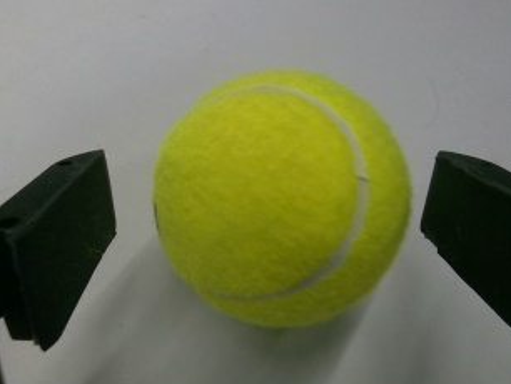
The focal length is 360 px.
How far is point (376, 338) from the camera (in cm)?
11.8
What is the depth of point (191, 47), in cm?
17.5
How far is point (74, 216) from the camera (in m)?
0.078
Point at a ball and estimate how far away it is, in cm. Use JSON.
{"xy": [281, 196], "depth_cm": 6.8}
